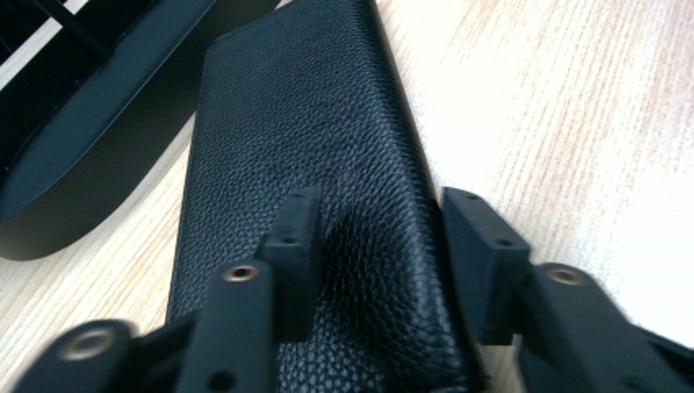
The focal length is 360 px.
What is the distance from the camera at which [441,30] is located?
0.530ft

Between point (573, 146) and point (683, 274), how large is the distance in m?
0.045

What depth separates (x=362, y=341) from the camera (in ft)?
0.268

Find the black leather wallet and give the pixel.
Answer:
(303, 148)

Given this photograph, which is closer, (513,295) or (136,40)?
(513,295)

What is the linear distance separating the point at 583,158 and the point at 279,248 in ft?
0.324

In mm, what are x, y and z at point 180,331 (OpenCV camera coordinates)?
(-29, 24, 63)

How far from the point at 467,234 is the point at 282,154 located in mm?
74

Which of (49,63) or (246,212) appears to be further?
(49,63)

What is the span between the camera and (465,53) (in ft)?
0.489

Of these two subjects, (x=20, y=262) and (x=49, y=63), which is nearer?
(x=20, y=262)

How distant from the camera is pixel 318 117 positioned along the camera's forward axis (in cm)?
13.2

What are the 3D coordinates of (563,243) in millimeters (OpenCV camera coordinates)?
(62, 13, 101)

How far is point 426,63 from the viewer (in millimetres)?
155

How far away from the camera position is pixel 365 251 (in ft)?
0.302

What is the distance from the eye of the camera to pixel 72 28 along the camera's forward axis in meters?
0.254

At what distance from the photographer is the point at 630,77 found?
117 mm
